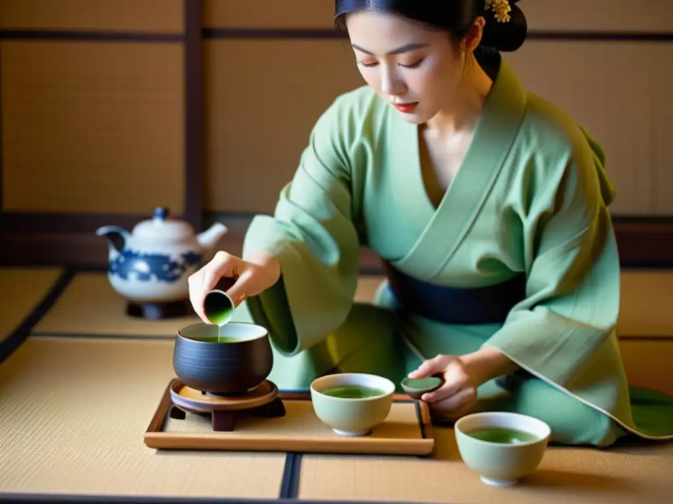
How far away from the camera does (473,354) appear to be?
2.10 meters

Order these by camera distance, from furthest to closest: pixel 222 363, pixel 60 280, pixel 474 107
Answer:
pixel 60 280 → pixel 474 107 → pixel 222 363

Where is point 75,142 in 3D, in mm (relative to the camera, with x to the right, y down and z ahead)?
(-1157, -486, 4199)

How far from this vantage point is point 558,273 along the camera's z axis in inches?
85.8

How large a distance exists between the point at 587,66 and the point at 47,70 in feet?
7.77

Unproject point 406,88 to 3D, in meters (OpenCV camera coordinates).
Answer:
(0.14, -0.34, 1.95)

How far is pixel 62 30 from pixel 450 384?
9.27 ft

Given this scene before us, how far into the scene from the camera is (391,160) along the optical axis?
2303 millimetres

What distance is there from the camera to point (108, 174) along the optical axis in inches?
166

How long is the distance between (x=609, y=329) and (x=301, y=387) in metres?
0.74

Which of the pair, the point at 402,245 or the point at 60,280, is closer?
the point at 402,245

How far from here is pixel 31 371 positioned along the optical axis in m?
2.59

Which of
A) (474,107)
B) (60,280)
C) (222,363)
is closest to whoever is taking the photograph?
(222,363)

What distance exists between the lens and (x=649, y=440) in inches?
83.1

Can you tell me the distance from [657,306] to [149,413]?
2.05 metres

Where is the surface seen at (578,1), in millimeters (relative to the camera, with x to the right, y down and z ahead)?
(1053, -1093, 4125)

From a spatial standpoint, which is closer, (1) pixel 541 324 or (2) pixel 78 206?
(1) pixel 541 324

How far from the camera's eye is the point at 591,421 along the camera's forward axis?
6.77ft

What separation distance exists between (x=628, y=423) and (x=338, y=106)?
104cm

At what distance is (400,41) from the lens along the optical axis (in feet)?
6.17

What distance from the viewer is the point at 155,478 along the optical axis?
5.73ft

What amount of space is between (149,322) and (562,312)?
1.58 metres

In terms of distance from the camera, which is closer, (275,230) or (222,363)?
(222,363)
